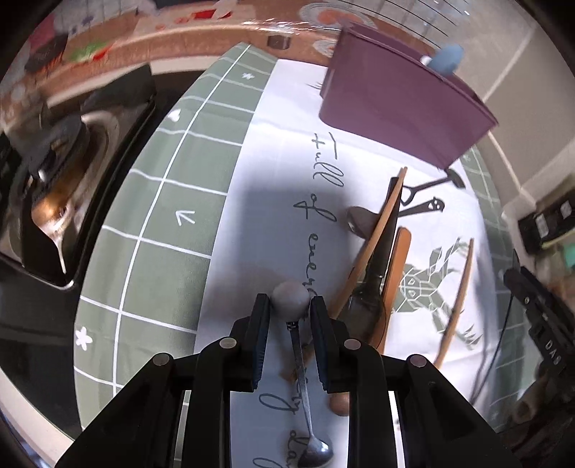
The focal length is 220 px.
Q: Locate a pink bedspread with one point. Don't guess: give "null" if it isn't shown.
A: null
Q: How far does the camera sit from the spot at (121, 280)? I need it in cm.
A: 10.4
